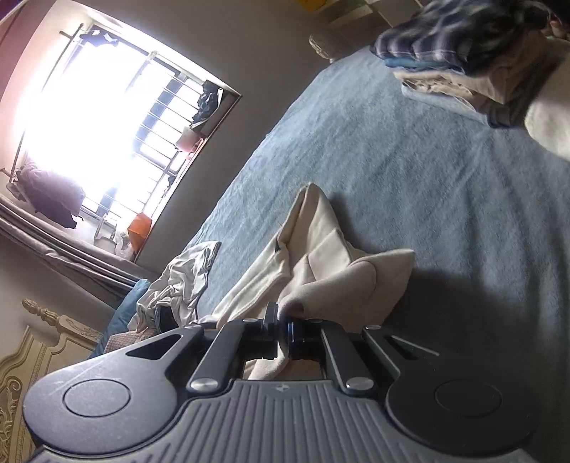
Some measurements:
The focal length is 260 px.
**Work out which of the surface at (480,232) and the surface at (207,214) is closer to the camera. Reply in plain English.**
The surface at (480,232) is closer.

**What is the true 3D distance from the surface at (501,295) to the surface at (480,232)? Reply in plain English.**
I'd say 7.3 cm.

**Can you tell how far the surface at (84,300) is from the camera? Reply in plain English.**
Approximately 150.6 cm.

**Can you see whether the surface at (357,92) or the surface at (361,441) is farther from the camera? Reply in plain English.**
The surface at (357,92).

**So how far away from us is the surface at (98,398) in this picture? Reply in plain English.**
4.3 cm.

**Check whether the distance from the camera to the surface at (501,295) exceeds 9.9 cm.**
yes

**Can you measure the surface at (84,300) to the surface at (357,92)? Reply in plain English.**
Straight line: 203.2 cm.

